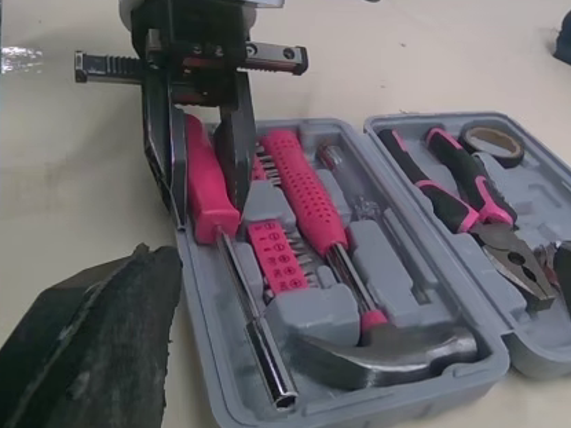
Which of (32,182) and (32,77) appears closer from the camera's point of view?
(32,182)

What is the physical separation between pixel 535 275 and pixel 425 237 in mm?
57

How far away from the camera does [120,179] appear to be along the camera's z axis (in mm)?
302

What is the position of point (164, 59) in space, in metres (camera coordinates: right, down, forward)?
(-0.054, -0.070, 0.248)

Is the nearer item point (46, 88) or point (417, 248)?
point (417, 248)

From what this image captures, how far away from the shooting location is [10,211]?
0.28 metres

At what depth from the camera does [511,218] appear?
0.28m

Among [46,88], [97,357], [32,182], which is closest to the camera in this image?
[97,357]

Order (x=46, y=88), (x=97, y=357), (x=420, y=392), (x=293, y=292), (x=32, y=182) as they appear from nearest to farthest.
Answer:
(x=97, y=357) < (x=420, y=392) < (x=293, y=292) < (x=32, y=182) < (x=46, y=88)

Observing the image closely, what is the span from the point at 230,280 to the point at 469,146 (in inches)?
7.89

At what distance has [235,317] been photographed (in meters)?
0.22

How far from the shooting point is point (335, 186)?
30.0cm

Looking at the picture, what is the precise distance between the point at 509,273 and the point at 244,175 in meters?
0.14

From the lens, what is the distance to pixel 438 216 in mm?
286

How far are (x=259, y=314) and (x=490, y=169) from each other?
0.610ft

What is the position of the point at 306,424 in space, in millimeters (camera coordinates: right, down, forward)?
(7, 71, 184)

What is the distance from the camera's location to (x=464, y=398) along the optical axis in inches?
8.04

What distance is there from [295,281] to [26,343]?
0.18 meters

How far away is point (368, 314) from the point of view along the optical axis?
8.91 inches

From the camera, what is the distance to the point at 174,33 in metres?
0.23

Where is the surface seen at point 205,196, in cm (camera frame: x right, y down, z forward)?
(-3.5, -0.8, 24.4)

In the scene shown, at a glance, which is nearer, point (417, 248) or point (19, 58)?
point (417, 248)

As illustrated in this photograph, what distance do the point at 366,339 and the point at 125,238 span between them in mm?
125
